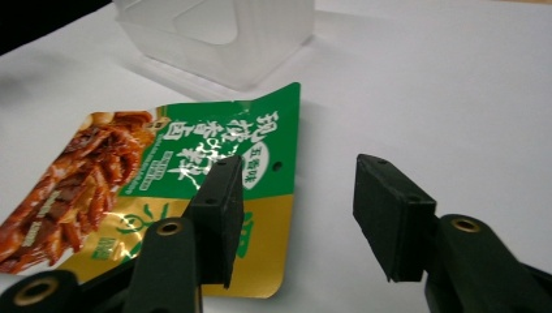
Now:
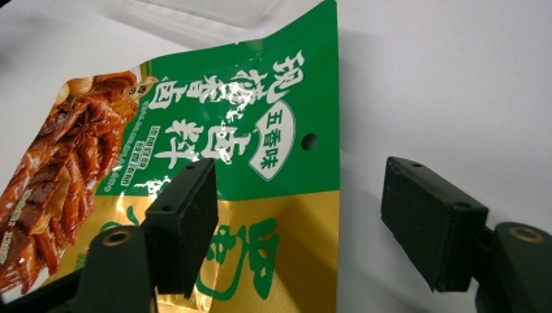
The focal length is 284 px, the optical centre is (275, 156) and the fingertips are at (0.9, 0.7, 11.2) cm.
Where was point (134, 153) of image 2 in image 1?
[151, 168]
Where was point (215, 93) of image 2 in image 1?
[215, 133]
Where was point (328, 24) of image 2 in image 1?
[294, 96]
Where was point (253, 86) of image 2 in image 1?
[242, 131]
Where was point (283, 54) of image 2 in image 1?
[264, 112]
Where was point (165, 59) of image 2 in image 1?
[178, 106]
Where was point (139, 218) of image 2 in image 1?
[154, 212]
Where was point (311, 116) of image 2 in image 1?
[280, 152]
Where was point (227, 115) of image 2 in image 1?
[222, 147]
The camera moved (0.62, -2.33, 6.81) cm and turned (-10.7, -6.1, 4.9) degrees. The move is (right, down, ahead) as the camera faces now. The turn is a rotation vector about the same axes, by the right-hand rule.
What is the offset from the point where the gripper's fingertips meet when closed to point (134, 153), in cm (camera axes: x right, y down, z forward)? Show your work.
In image 1: (151, 168)
Lens distortion: small
Corrected for the turn = (151, 168) rotated by (10.7, 6.1, -4.9) degrees = (184, 124)
Parallax in x = 184 - 134 = 50 px
Pixels from centre = 184 - 275 = -91 px
Depth = (focal length * move right - pixels from centre * move ahead) / parallax = (284 * 0.62 - (-91) * 6.81) / 50 = (176.08 - (-619.71)) / 50 = 795.79 / 50 = 15.9 cm
Right of the camera = (x - centre x) * depth / focal length = (134 - 275) * 15.9 / 284 = -7.9 cm
Down from the camera = (y - centre y) * depth / focal length = (153 - 156) * 15.9 / 284 = -0.2 cm
From the fingertips = (right, down, depth) - fingertips = (-7.9, -0.2, 15.9) - (0.9, 0.7, 11.2) = (-8.8, -0.9, 4.7) cm
Between the fingers? no
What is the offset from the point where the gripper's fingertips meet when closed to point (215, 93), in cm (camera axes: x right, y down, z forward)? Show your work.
In image 1: (215, 133)
Lens distortion: small
Corrected for the turn = (215, 133) rotated by (10.7, 6.1, -4.9) degrees = (241, 83)
Parallax in x = 241 - 215 = 26 px
Pixels from centre = 241 - 275 = -34 px
Depth = (focal length * move right - pixels from centre * move ahead) / parallax = (284 * 0.62 - (-34) * 6.81) / 26 = (176.08 - (-231.54)) / 26 = 407.62 / 26 = 15.7 cm
Right of the camera = (x - centre x) * depth / focal length = (215 - 275) * 15.7 / 284 = -3.3 cm
Down from the camera = (y - centre y) * depth / focal length = (93 - 156) * 15.7 / 284 = -3.5 cm
From the fingertips = (right, down, depth) - fingertips = (-3.3, -3.5, 15.7) - (0.9, 0.7, 11.2) = (-4.2, -4.2, 4.5) cm
Between the fingers? no
